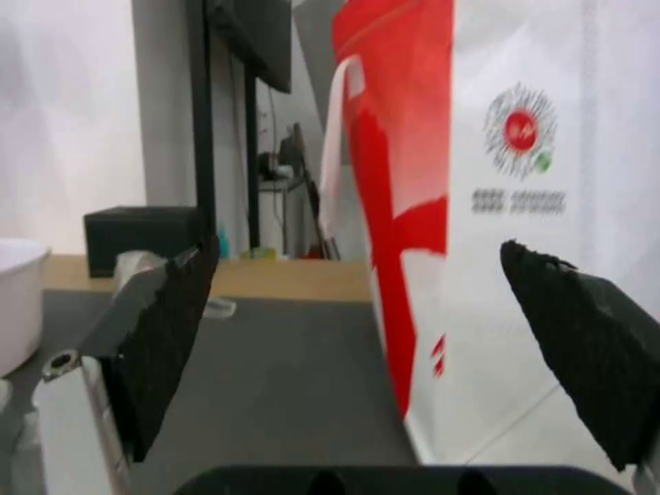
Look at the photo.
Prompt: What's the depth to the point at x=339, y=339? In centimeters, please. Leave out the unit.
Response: 44.7

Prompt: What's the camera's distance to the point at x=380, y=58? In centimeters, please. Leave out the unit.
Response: 24.8

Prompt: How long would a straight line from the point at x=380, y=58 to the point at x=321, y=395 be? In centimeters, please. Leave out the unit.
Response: 24.4

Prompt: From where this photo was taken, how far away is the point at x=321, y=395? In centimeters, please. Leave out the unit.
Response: 34.4

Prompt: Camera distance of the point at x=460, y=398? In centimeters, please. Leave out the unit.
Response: 22.5

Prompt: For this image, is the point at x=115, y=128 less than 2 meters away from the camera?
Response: yes

